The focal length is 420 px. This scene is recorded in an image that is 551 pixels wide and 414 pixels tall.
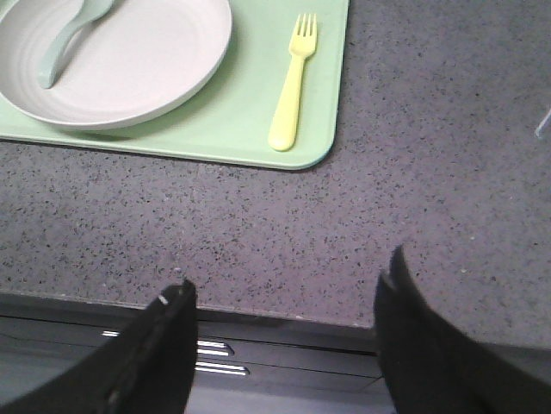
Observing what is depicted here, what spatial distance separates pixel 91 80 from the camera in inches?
15.80

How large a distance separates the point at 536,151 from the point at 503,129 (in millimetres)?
31

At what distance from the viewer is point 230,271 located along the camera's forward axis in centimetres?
31.4

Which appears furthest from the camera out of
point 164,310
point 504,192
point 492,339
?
point 504,192

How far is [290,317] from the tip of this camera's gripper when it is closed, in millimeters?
188

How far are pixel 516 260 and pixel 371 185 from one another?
0.380 feet

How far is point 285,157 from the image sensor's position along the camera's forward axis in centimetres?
35.4

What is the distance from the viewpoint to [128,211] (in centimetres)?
34.1

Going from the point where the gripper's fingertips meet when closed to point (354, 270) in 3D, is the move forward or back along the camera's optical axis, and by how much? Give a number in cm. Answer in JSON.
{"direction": "forward", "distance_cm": 19.4}

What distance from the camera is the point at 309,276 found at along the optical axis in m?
0.31

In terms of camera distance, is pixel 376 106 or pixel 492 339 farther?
pixel 376 106

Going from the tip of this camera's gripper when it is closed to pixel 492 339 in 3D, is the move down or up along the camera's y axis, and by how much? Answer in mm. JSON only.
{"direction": "down", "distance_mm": 63}

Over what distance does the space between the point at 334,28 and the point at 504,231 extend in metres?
0.25

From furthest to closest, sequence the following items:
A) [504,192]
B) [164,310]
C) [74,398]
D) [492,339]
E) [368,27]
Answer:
1. [368,27]
2. [504,192]
3. [492,339]
4. [164,310]
5. [74,398]

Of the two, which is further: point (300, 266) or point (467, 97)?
point (467, 97)

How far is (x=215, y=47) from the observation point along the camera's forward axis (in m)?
0.41

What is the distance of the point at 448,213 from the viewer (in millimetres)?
328

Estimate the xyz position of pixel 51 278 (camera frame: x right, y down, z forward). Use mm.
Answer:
(-165, 60, 318)

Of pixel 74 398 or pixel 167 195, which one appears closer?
pixel 74 398

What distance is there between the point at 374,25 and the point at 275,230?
24.2 cm

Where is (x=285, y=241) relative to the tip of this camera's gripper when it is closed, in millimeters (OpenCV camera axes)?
(7, 2, 207)

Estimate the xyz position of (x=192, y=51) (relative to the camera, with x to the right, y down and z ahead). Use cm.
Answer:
(-7.9, -14.2, 41.6)

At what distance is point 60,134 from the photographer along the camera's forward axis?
37.6 centimetres

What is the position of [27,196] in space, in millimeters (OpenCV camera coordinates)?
(-201, -1, 352)

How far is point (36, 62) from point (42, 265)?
0.21 meters

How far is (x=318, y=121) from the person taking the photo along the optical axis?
1.218 ft

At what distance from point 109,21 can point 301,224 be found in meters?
0.30
